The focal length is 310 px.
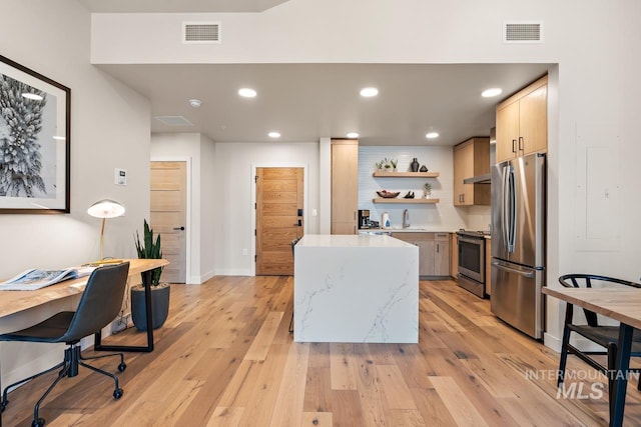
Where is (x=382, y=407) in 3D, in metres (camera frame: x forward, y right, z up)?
(1.78, 0.35, -1.11)

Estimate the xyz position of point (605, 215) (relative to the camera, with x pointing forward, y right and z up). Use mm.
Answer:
(2527, 2297, -16)

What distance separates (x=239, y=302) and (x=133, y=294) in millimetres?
1260

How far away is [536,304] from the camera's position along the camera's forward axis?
2.71 m

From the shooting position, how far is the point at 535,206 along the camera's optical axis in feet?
8.77

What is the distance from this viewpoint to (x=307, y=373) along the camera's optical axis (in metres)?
2.17

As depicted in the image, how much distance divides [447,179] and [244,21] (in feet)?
14.4

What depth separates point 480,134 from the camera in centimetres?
472

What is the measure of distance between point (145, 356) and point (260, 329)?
969 millimetres

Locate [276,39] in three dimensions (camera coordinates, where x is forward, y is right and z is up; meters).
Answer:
(2.54, -0.35, 1.41)

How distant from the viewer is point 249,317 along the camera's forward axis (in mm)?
3348

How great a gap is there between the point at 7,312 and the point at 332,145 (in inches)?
169

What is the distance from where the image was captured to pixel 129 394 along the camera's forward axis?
6.29ft

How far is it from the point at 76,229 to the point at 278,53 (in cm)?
212

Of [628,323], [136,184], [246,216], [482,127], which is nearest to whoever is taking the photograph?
[628,323]

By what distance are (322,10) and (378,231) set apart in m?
3.36

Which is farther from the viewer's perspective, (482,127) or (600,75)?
(482,127)

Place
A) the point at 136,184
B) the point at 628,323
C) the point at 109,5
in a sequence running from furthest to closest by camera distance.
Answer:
the point at 136,184 > the point at 109,5 > the point at 628,323

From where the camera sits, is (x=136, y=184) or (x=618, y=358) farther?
(x=136, y=184)

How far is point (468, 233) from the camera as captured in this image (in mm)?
4613

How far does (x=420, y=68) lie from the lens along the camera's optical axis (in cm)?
260

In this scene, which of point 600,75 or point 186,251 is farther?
point 186,251

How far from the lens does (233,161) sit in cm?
549
